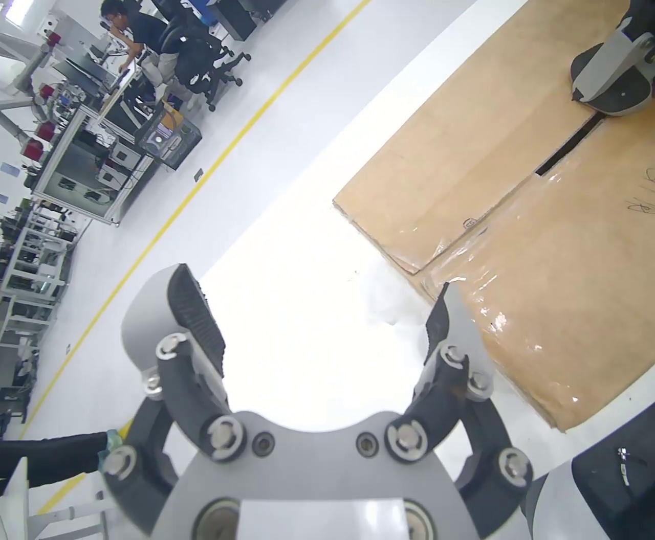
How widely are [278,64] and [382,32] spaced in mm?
1025

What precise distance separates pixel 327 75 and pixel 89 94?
2199mm

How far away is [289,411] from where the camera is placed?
0.386 meters

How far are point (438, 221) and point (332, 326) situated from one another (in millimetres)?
249

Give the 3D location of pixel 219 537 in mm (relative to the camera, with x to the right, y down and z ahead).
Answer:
(-21, 56, 48)

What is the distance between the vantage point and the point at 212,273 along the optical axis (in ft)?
1.972

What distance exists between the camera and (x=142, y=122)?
237.6 centimetres

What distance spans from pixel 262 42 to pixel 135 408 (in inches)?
141.14

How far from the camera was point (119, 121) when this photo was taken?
2322 millimetres

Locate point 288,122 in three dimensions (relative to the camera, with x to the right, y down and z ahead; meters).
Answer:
(-0.212, -1.087, 1.735)

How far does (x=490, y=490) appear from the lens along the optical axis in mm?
57

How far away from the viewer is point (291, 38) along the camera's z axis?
2138 millimetres

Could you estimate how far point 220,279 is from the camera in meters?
0.579

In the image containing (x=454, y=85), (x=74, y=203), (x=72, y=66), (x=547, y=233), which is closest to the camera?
(x=547, y=233)

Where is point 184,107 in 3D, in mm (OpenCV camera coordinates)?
(-1677, -2081, 2943)

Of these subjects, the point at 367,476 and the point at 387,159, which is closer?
the point at 367,476

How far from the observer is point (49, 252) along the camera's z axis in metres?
3.535

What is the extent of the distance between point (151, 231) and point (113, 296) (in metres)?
0.793

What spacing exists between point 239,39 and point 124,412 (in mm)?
4089

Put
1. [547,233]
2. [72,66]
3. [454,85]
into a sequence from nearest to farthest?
[547,233] < [454,85] < [72,66]

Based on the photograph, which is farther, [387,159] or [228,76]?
[228,76]

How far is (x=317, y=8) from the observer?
206.6 centimetres

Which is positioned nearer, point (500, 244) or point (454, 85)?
point (500, 244)
